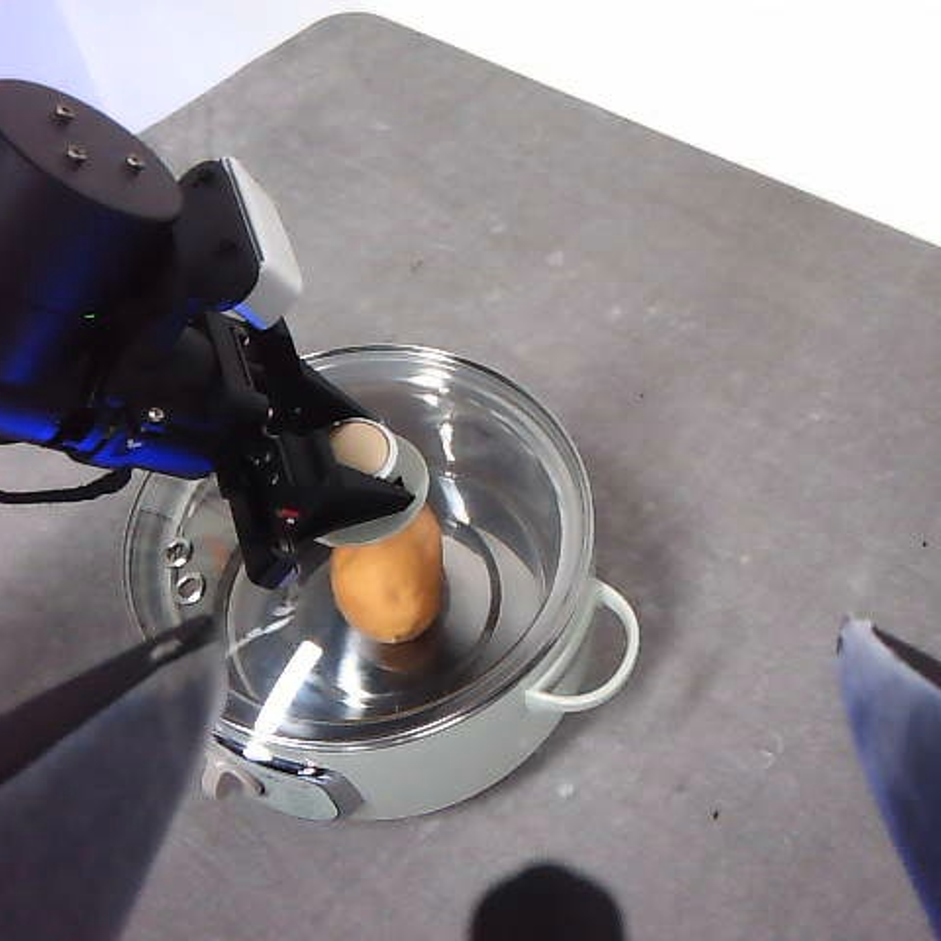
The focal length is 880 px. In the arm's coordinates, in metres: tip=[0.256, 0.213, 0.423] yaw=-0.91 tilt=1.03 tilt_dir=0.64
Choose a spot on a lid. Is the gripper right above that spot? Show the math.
Lid: pixel (498, 491)
Going straight down, the gripper lands: below the picture
Error right in the picture ≈ -0.009 m
Error up in the picture ≈ 0.256 m
Picture right, in the arm's axes = (cos(yaw), sin(yaw)) = (cos(-0.91), sin(-0.91)) = (0.614, -0.790)
Picture up, in the arm's axes = (-sin(yaw), cos(yaw)) = (0.790, 0.614)
Move = error right × picture right + error up × picture up = -0.009 × (0.614, -0.790) + 0.256 × (0.790, 0.614) = (0.197, 0.164) m
Goal = tip + move = (0.256, 0.213) + (0.197, 0.164) = (0.453, 0.377) m
Length of the move = √(0.197² + 0.164²) = 0.256 m
Lined up (within 0.02 m)? 0.256 ≥ 0.02, so no
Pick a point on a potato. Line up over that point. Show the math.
Potato: pixel (387, 569)
Going straight down, the gripper lands: below the picture
Error right in the picture ≈ -0.068 m
Error up in the picture ≈ 0.190 m
Picture right, in the arm's axes = (cos(yaw), sin(yaw)) = (cos(-0.91), sin(-0.91)) = (0.614, -0.790)
Picture up, in the arm's axes = (-sin(yaw), cos(yaw)) = (0.790, 0.614)
Move = error right × picture right + error up × picture up = -0.068 × (0.614, -0.790) + 0.190 × (0.790, 0.614) = (0.108, 0.170) m
Goal = tip + move = (0.256, 0.213) + (0.108, 0.170) = (0.364, 0.383) m
Length of the move = √(0.108² + 0.170²) = 0.201 m
Lined up before moving (within 0.02 m)? 0.201 ≥ 0.02, so no
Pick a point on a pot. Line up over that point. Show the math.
Pot: pixel (479, 755)
Going straight down, the gripper lands: below the picture
Error right in the picture ≈ -0.014 m
Error up in the picture ≈ 0.098 m
Picture right, in the arm's axes = (cos(yaw), sin(yaw)) = (cos(-0.91), sin(-0.91)) = (0.614, -0.790)
Picture up, in the arm's axes = (-sin(yaw), cos(yaw)) = (0.790, 0.614)
Move = error right × picture right + error up × picture up = -0.014 × (0.614, -0.790) + 0.098 × (0.790, 0.614) = (0.069, 0.071) m
Goal = tip + move = (0.256, 0.213) + (0.069, 0.071) = (0.325, 0.284) m
Length of the move = √(0.069² + 0.071²) = 0.099 m
Lined up before moving (within 0.02 m)? 0.099 ≥ 0.02, so no
